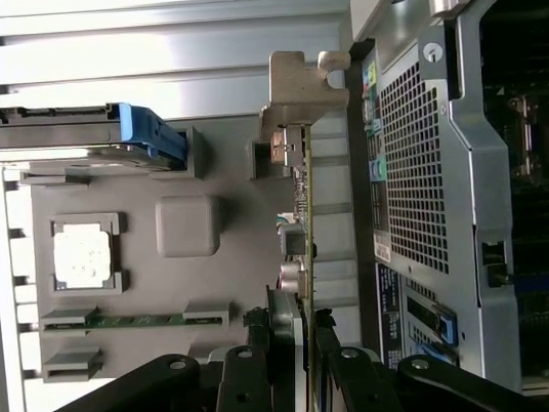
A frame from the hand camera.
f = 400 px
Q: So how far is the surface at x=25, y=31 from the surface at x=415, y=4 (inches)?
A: 12.2
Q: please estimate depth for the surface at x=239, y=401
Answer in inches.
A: 3.3
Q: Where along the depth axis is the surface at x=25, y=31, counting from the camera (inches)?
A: 12.9
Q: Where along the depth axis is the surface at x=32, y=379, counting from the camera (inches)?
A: 13.3
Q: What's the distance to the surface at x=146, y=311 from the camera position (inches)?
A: 13.0
